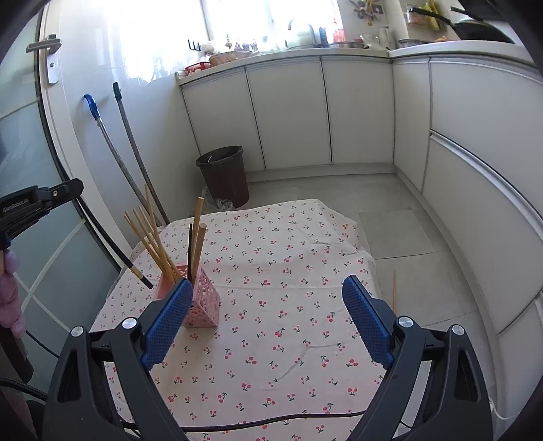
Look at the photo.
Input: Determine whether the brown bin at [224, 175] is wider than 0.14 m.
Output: yep
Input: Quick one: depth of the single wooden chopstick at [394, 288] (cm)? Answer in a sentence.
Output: Looking through the camera, the single wooden chopstick at [394, 288] is about 58 cm away.
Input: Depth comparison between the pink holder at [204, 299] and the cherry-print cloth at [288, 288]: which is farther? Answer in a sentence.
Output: Of the pink holder at [204, 299] and the cherry-print cloth at [288, 288], the more distant from the viewpoint is the cherry-print cloth.
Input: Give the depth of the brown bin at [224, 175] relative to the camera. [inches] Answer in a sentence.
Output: The brown bin at [224, 175] lies at roughly 40 in from the camera.
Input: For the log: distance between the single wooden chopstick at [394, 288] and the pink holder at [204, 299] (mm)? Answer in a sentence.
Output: The single wooden chopstick at [394, 288] and the pink holder at [204, 299] are 596 mm apart.
